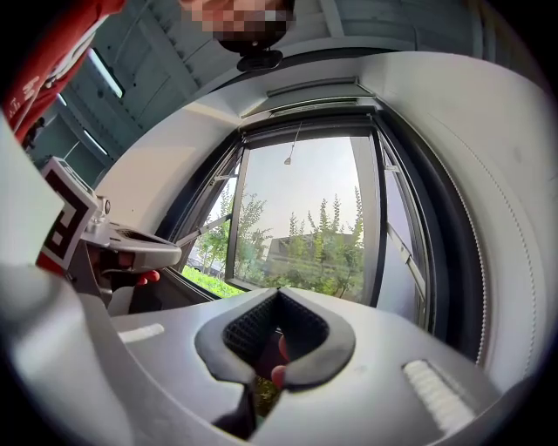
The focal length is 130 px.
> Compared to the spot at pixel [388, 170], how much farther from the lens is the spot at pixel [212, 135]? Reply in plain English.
The depth gap between the spot at pixel [388, 170] and the farther spot at pixel [212, 135] is 13.2cm.
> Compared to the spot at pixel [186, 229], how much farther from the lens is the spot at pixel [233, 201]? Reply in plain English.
The depth gap between the spot at pixel [186, 229] and the farther spot at pixel [233, 201] is 22.3cm.
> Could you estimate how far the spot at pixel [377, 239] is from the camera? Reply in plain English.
The spot at pixel [377, 239] sits 41.5cm from the camera.
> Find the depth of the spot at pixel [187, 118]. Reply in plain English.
Looking through the camera, the spot at pixel [187, 118] is about 37.4cm away.
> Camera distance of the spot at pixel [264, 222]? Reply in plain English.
In camera coordinates, the spot at pixel [264, 222] has a depth of 62.1cm.
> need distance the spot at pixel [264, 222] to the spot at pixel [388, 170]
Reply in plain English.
As the crow flies, the spot at pixel [264, 222] to the spot at pixel [388, 170] is 55.6cm.
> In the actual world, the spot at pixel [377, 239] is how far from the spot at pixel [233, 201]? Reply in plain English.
distance from the spot at pixel [377, 239] to the spot at pixel [233, 201] is roughly 66.8cm
